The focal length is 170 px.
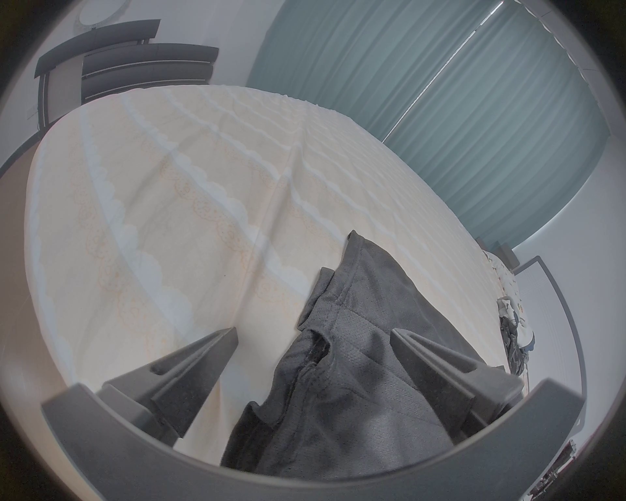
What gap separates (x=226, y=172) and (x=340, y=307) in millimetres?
157

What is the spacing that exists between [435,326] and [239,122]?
0.393 meters

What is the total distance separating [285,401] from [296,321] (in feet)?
0.152

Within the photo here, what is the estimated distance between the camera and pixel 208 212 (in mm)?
112

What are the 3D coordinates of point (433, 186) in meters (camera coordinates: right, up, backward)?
(1.074, 0.567, -1.250)

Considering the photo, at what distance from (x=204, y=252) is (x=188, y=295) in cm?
2.9

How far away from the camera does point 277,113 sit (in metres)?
0.324

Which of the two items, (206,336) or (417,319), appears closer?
(206,336)

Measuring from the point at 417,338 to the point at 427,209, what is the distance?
55.4 centimetres

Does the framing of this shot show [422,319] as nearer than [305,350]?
No

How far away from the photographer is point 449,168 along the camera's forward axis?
3.591 feet

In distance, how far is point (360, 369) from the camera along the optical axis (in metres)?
0.092

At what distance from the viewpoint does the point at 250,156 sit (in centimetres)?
17.5

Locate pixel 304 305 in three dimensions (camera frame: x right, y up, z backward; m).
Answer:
(-0.005, -0.037, -0.110)

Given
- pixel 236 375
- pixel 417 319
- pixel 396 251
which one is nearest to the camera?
pixel 236 375

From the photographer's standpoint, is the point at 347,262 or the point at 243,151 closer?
the point at 347,262

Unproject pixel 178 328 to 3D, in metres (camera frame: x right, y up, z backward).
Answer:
(-0.067, -0.039, -0.066)

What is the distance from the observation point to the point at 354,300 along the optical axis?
0.120 meters

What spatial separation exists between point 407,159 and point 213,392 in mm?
1692

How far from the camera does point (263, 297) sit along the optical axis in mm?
98

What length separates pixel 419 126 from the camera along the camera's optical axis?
1.033 metres

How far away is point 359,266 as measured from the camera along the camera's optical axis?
143 millimetres

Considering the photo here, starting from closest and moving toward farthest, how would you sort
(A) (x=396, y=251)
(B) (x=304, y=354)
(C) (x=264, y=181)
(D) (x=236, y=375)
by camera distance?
(D) (x=236, y=375) → (B) (x=304, y=354) → (C) (x=264, y=181) → (A) (x=396, y=251)
